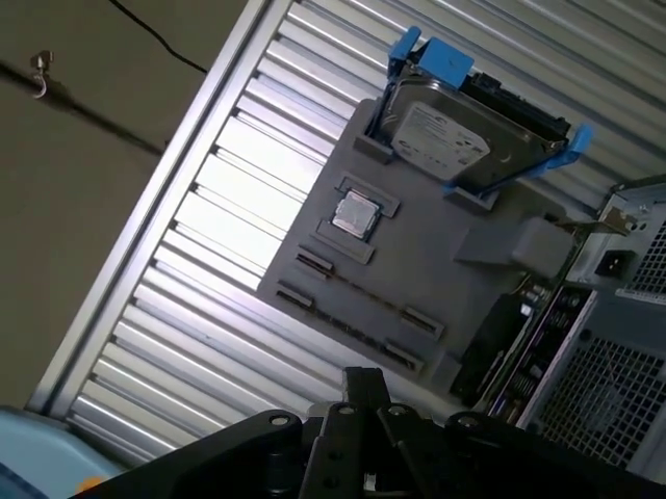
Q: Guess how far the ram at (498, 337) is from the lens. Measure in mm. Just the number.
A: 309
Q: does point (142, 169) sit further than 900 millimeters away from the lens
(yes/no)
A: yes
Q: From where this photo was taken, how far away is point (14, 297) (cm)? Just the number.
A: 114.6
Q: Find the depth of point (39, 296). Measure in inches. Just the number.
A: 44.9
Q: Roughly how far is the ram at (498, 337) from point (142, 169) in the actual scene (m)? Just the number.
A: 1.084
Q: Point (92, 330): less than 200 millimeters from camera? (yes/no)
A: no
